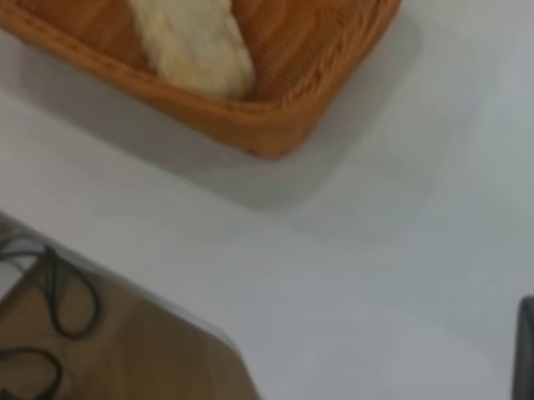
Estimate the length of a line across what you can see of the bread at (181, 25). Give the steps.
True size ≈ 6.3 cm
Edge pixels: (140, 40), (231, 9)
Size in the image = √((231 − 140)² + (40 − 9)²) = 96 px
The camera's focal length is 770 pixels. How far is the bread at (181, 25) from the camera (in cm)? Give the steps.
Depth = focal length × true size / size in the image = 770 × 6.3 / 96 = 50.5 cm
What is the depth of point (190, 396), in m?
1.210
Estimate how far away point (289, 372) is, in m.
0.432
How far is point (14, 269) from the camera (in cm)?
131.8
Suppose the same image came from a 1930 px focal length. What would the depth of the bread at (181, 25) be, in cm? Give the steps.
Depth = focal length × true size / size in the image = 1930 × 6.3 / 96 = 126.7 cm
